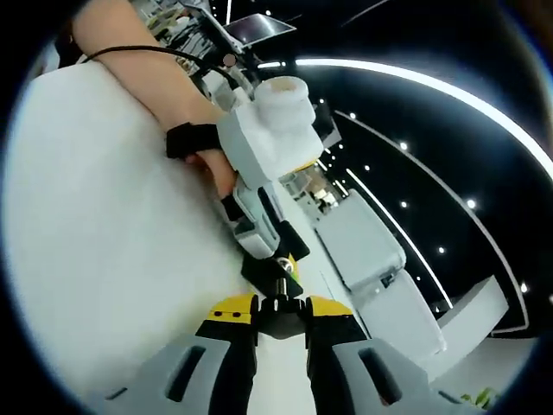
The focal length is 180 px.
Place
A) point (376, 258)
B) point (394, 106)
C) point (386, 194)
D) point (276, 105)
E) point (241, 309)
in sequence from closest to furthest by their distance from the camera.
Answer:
point (241, 309)
point (276, 105)
point (376, 258)
point (394, 106)
point (386, 194)

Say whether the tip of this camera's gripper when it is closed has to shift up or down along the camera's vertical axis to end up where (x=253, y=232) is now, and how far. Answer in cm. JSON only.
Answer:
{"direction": "up", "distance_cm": 3.6}

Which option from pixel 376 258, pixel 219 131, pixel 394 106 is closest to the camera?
pixel 219 131

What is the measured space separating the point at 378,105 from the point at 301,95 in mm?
3765

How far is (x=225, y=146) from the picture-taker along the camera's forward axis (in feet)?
0.412

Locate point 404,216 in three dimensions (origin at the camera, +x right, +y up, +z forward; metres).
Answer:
(3.224, -0.233, 4.156)

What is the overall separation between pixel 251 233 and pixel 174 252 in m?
0.065

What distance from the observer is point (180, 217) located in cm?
12.1

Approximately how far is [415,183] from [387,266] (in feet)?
11.882

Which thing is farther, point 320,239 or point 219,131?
point 320,239

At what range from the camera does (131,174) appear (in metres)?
0.090

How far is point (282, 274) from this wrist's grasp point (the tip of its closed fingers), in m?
0.026

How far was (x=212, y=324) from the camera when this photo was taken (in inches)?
2.64

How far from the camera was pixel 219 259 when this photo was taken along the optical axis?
13.6 cm

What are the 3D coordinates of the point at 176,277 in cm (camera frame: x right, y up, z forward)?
(-6.3, -4.0, 8.7)

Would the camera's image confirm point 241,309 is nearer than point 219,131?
Yes

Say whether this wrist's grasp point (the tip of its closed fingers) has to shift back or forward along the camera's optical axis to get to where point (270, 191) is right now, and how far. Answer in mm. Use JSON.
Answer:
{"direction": "forward", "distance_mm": 72}

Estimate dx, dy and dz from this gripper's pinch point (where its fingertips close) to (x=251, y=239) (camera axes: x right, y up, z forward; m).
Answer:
(-0.039, 0.029, 0.020)

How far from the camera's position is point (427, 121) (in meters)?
1.934

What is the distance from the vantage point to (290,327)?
0.098 meters

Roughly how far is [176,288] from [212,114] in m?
0.149

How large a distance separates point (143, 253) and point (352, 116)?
468.5cm

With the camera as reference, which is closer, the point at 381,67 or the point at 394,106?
the point at 381,67

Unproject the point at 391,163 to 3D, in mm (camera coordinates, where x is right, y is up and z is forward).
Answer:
(2533, 1045, 3714)

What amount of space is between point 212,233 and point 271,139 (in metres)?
0.092

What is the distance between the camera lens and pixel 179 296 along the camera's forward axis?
0.080 metres

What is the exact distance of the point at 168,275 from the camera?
83mm
